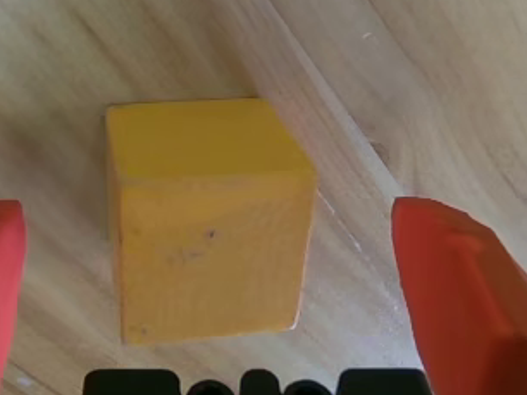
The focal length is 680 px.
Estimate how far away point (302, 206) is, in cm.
13.3
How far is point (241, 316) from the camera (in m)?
0.14
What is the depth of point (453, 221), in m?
0.13
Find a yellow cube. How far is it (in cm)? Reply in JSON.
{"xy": [204, 221], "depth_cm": 13.0}
